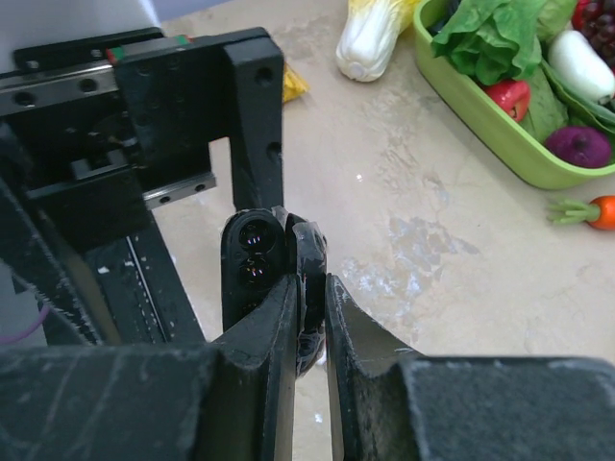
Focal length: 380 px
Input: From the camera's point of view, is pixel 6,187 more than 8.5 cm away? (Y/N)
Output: Y
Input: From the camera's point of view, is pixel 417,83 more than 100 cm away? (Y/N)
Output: N
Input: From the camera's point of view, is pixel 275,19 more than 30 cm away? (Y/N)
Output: Y
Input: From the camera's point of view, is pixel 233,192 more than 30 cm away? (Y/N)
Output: N
